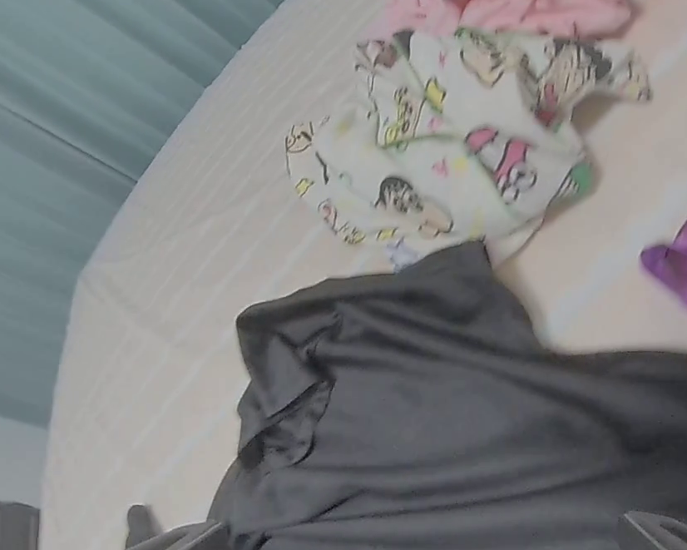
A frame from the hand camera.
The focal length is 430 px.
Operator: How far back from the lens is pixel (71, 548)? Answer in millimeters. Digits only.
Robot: 587
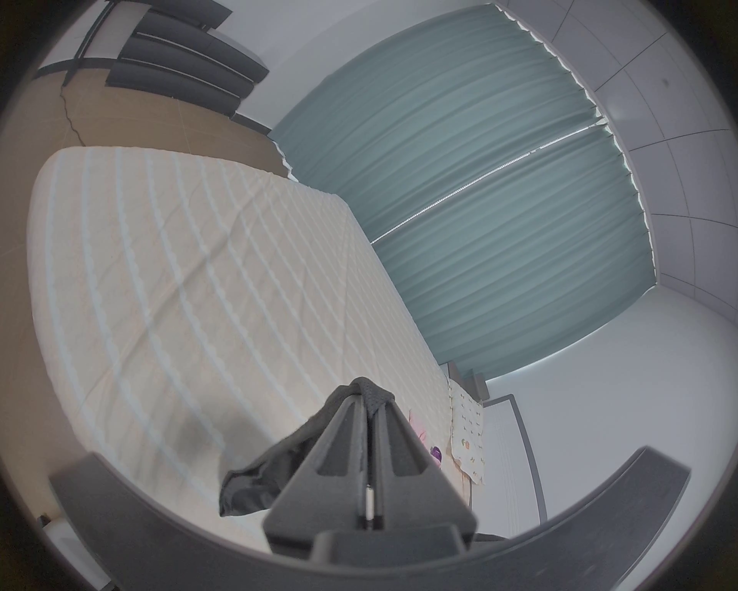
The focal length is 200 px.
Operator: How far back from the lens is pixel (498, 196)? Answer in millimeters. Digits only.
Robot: 1265
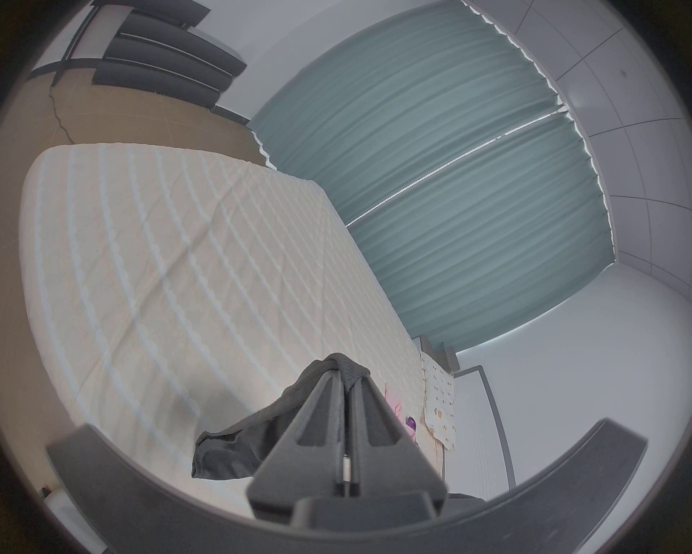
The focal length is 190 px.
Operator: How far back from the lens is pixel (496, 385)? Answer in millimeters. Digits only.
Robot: 1110
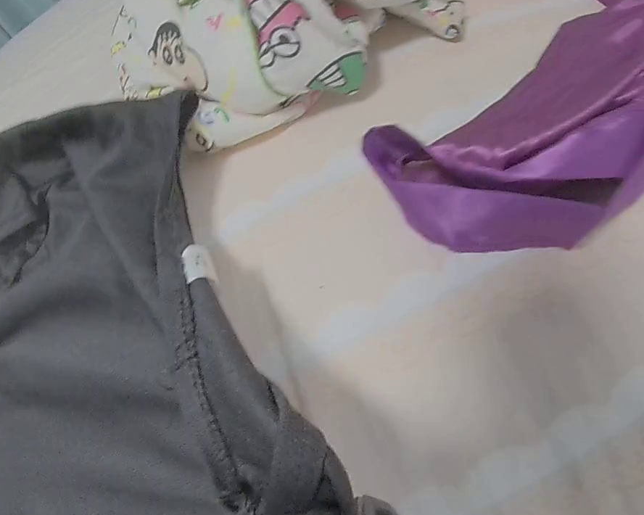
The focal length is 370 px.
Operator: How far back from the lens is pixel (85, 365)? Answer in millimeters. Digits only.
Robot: 154
